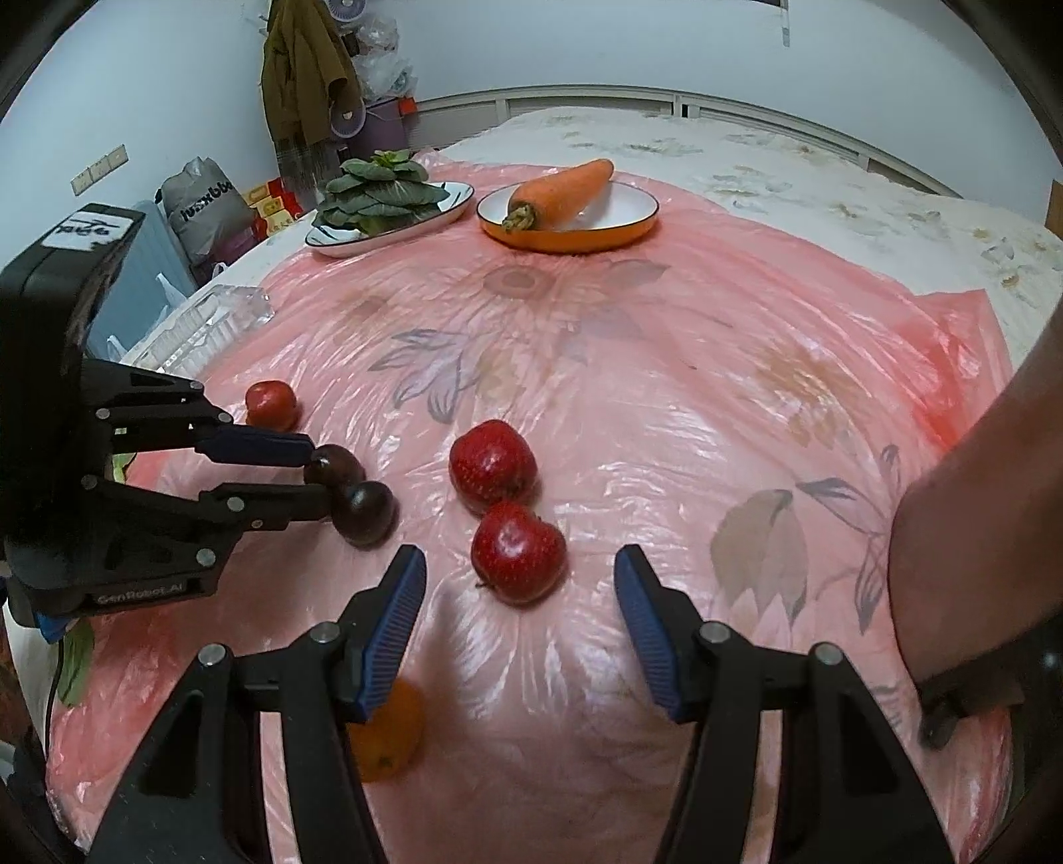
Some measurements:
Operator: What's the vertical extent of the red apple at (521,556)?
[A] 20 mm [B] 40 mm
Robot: A
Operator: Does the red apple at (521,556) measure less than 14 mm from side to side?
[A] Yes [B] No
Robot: B
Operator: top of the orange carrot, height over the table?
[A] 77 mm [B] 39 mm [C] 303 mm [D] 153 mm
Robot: B
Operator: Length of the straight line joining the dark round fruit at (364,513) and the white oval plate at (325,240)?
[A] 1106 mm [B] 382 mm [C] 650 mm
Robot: B
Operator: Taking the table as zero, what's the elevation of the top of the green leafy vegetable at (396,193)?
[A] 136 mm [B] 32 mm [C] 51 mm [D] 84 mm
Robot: C
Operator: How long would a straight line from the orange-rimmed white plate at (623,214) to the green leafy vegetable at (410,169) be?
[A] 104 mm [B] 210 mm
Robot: B
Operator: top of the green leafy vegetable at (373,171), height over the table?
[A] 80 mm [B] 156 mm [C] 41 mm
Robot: A
